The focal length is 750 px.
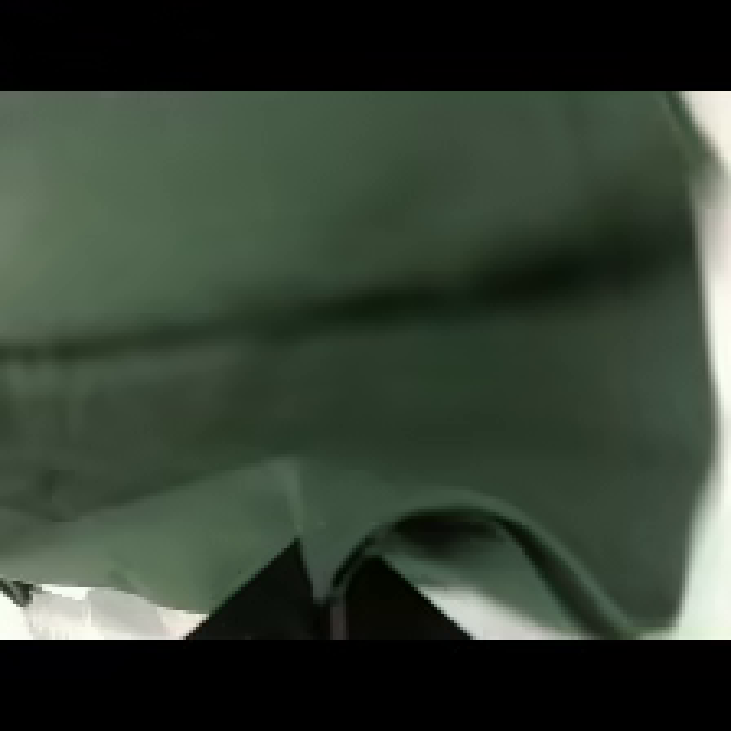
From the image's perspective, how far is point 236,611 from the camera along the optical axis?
139 millimetres

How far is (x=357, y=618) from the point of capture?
0.142 meters

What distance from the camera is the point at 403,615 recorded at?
5.49 inches

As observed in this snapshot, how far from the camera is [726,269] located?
190mm

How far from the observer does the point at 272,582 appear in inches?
6.12

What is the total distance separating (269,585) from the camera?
154mm

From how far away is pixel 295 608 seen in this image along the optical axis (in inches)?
5.67
